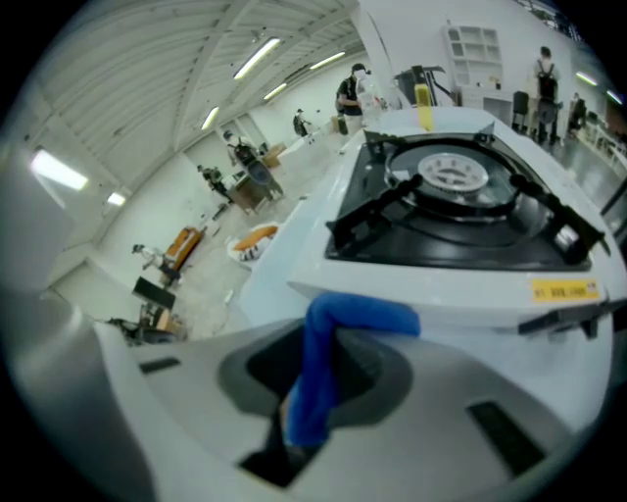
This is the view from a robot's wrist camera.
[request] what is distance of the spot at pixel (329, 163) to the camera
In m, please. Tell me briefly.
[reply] The spot at pixel (329, 163) appears at a camera distance of 3.241 m.
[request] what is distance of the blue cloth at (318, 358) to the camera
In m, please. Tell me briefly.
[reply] The blue cloth at (318, 358) appears at a camera distance of 0.086 m.
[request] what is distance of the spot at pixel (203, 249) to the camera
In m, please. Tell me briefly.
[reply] The spot at pixel (203, 249) appears at a camera distance of 3.487 m.
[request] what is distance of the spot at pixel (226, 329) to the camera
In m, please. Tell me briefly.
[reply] The spot at pixel (226, 329) appears at a camera distance of 1.510 m.
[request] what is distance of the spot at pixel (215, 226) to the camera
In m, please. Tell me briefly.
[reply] The spot at pixel (215, 226) appears at a camera distance of 3.860 m.
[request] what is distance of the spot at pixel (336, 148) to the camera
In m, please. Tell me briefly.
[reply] The spot at pixel (336, 148) appears at a camera distance of 3.786 m.
